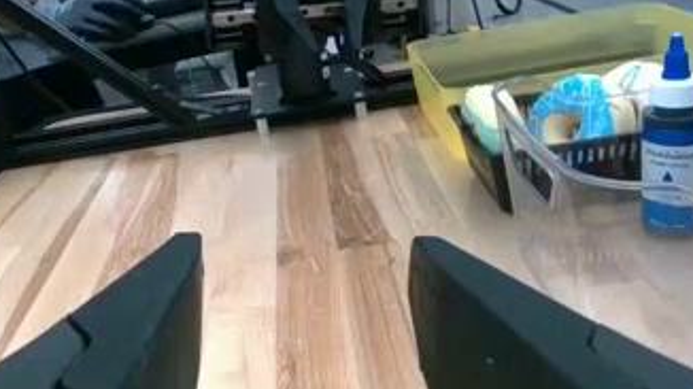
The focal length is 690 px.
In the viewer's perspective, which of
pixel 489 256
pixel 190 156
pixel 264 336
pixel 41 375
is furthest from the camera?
pixel 190 156

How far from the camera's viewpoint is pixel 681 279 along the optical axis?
428mm

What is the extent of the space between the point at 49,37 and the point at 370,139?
0.35 metres

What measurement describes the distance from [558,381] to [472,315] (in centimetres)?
1.8

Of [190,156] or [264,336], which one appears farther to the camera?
[190,156]

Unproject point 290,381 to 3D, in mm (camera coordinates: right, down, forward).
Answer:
(-31, 100, 380)

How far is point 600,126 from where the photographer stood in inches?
20.05

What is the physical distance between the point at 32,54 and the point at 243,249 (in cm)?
48.5

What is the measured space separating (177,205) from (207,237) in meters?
0.08

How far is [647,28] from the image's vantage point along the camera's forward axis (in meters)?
0.76

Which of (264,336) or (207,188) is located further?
(207,188)

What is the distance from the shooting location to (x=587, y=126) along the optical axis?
0.52m

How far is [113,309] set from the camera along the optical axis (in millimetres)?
76

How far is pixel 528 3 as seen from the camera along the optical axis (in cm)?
456.7

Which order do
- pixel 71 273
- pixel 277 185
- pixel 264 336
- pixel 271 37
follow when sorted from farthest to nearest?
pixel 277 185 > pixel 271 37 > pixel 71 273 > pixel 264 336

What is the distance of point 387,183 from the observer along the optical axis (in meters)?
0.59

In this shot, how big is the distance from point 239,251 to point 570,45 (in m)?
0.44

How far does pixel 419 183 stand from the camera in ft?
1.93

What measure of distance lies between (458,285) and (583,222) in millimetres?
419

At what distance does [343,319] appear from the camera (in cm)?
42.5

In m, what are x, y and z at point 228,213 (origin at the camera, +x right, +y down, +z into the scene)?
(-0.100, 0.016, 0.579)

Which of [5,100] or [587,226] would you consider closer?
[587,226]

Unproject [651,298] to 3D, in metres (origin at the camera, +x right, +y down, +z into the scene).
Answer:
(0.166, 0.056, 0.414)
